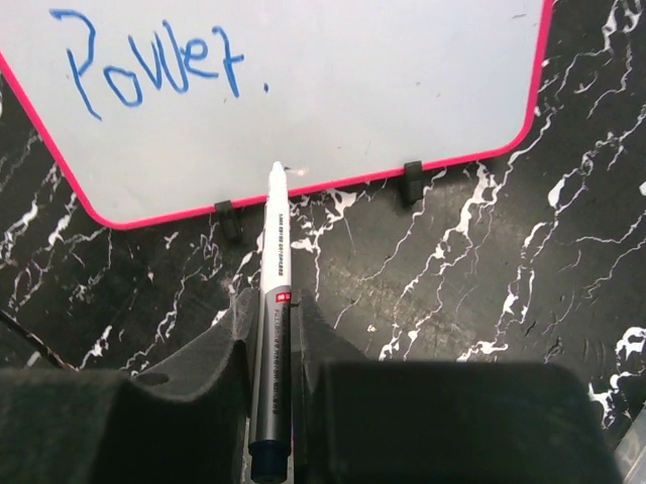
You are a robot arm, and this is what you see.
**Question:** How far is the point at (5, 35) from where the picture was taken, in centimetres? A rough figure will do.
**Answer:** 25 centimetres

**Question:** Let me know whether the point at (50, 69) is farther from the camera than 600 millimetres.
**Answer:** nope

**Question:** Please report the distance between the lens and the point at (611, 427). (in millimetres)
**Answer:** 324 millimetres

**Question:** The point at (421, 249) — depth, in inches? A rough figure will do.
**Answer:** 14 inches

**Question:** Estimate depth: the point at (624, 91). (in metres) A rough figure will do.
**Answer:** 0.39 metres

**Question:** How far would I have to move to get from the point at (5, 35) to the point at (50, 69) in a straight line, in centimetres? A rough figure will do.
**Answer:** 3 centimetres

